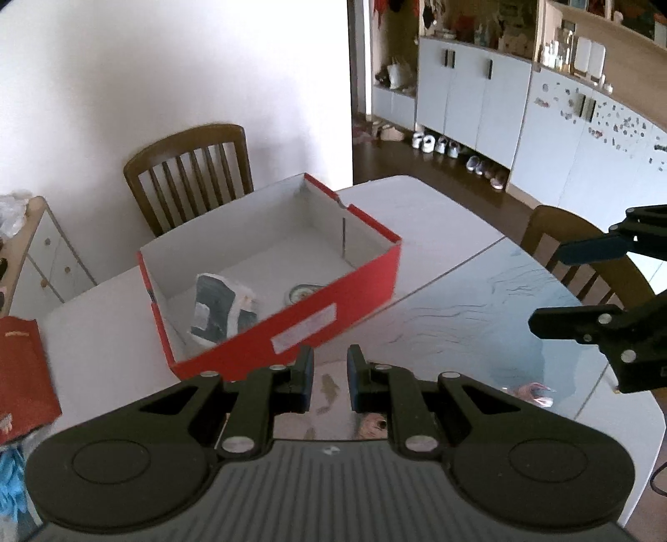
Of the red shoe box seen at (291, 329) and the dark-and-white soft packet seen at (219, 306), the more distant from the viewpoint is the dark-and-white soft packet.
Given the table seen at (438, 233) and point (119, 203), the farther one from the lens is point (119, 203).
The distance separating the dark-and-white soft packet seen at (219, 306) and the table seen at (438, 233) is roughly 0.38 meters.
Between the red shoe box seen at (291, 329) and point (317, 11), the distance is 1.17 meters.
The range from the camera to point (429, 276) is 0.46 meters.
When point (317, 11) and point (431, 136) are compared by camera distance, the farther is point (431, 136).
